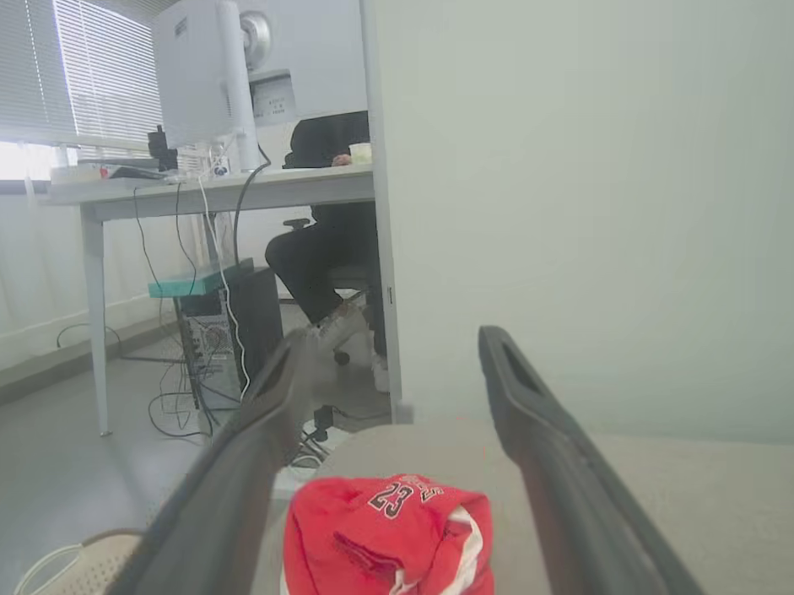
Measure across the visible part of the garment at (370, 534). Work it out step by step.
True size ≈ 18.9 cm
Edge pixels: (283, 534), (492, 534)
Size in pixels = 492 − 283 = 209 px
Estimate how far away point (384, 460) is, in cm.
53.1
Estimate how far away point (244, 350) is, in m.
1.513
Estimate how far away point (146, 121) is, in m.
2.667
